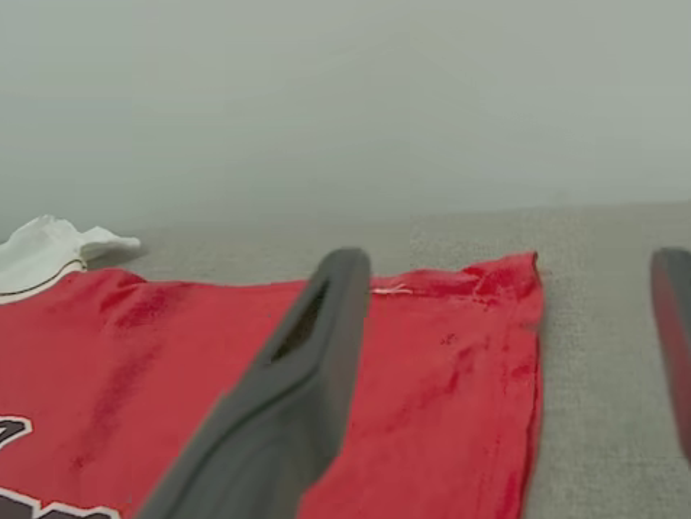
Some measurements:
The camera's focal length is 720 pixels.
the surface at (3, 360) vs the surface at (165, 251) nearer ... the surface at (3, 360)
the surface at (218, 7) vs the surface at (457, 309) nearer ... the surface at (457, 309)
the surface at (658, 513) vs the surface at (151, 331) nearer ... the surface at (658, 513)
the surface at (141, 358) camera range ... 36.6 centimeters
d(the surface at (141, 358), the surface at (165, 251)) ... 12.9 centimeters
